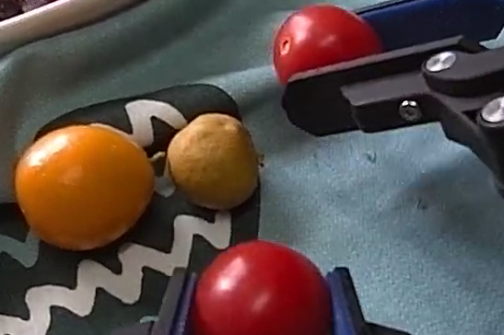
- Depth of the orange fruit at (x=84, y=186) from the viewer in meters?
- Around 0.144m.
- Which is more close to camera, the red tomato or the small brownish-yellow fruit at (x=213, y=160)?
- It looks like the red tomato is nearer.
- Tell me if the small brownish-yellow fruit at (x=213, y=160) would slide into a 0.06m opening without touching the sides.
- Yes
